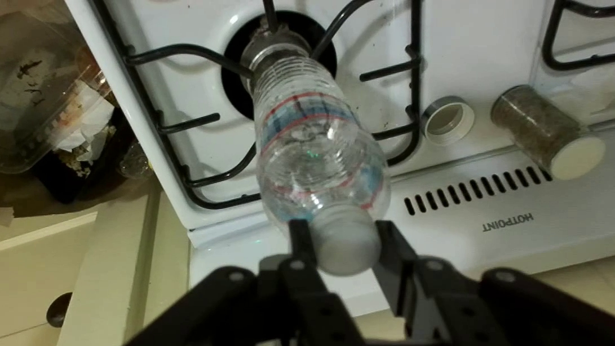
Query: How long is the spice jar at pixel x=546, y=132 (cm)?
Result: Around 9.7cm, longest side.
